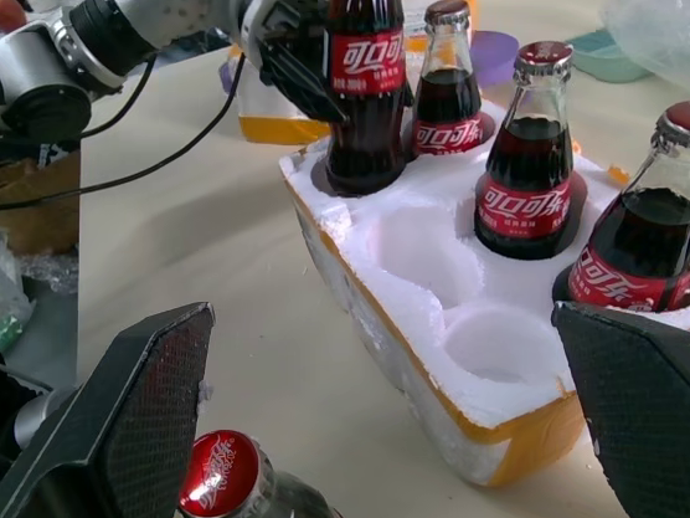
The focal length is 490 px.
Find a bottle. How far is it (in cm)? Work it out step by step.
Position in the image: (523, 200)
Edge pixels: (517, 258), (539, 42)
Size in the image = √((539 - 517)² + (258 - 42)²) = 217 px
Actual size ≈ 10.9 cm
Distance from the camera = focal length × actual size / size in the image = 490 × 10.9 / 217 = 24.6 cm
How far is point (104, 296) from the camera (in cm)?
43.7
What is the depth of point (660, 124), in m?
0.186
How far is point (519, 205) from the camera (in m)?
0.256
